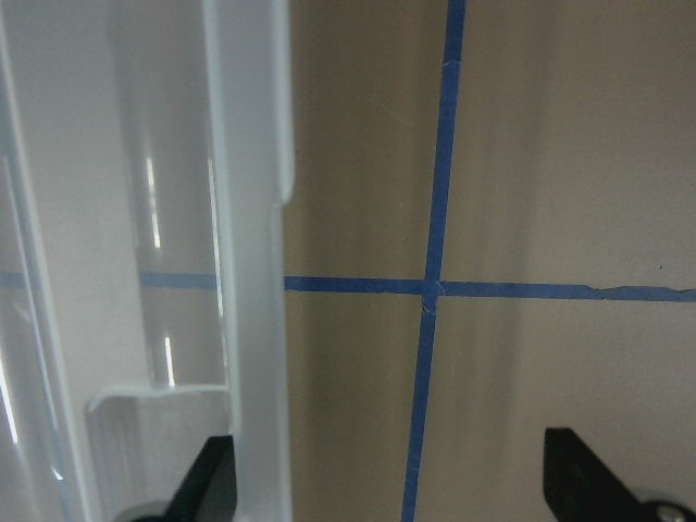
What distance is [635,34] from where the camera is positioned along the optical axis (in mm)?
285

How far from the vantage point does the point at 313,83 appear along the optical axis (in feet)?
0.94

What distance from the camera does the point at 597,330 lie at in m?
0.34

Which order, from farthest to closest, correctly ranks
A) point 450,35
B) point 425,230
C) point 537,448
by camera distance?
point 537,448, point 425,230, point 450,35

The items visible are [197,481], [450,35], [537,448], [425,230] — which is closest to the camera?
[197,481]

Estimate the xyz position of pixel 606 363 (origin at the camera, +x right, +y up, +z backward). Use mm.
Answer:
(174, -73, -347)

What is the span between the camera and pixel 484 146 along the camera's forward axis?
0.30 meters

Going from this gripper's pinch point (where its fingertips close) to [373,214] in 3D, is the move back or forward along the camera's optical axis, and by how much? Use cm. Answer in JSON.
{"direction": "forward", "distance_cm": 15.1}

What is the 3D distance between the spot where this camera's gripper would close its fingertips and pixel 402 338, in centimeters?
17.7

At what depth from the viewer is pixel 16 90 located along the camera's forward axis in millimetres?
281

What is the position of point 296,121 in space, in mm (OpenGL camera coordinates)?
(-34, 79, -292)

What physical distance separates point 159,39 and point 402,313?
0.711 ft

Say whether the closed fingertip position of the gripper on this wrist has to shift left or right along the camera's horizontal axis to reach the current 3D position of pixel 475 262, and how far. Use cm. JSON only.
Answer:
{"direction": "right", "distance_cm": 6.7}

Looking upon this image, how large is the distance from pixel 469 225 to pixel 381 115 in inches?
3.42

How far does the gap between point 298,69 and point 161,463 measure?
0.933 feet

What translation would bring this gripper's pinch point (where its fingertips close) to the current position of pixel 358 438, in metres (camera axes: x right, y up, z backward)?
(-0.008, -0.069, -0.198)

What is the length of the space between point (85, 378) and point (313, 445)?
16.1cm

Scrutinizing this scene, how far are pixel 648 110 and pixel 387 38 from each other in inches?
6.33

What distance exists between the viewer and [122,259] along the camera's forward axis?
31.2cm

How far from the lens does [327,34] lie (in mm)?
279

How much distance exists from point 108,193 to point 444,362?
9.42 inches

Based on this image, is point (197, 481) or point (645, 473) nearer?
point (197, 481)

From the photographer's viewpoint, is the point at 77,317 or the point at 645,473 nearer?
the point at 77,317

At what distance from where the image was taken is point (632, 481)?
37.7cm

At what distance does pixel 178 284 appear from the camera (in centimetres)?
31.9

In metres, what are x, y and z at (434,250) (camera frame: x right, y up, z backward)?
(0.051, 0.004, -0.318)

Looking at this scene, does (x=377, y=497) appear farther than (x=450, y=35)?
Yes
